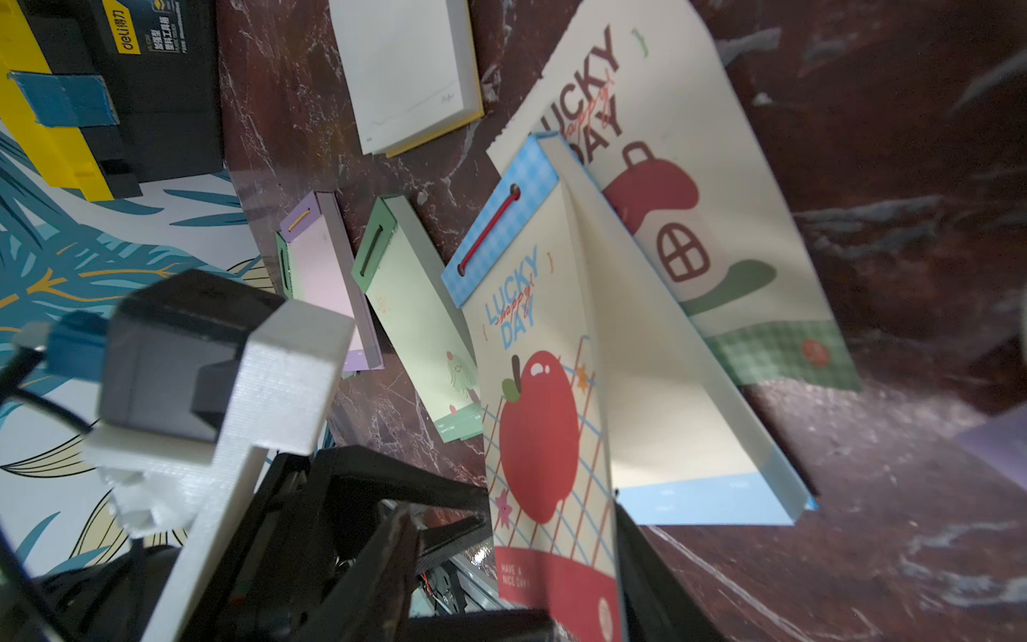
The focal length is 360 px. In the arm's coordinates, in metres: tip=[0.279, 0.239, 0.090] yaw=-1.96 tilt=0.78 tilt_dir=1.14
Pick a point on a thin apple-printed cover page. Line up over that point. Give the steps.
Thin apple-printed cover page: at (633, 92)
Spot straight below the gripper: (553, 476)
Error right in the picture ≈ -0.019 m (measured parallel to the ground, though from here the point appears right of the landing spot)
Error up in the picture ≈ 0.098 m
Picture right, in the arm's axes = (cos(yaw), sin(yaw)) = (cos(-1.96), sin(-1.96)) = (-0.379, -0.925)
Picture up, in the arm's axes = (-sin(yaw), cos(yaw)) = (0.925, -0.379)
Move = error right × picture right + error up × picture up = -0.019 × (-0.379, -0.925) + 0.098 × (0.925, -0.379) = (0.098, -0.020) m
New position = tip + move = (0.279, 0.239) + (0.098, -0.020) = (0.377, 0.219) m
Length of the move = √(0.098² + (-0.020)²) = 0.100 m
Lined up before moving (within 0.02 m)? 0.100 ≥ 0.02, so no
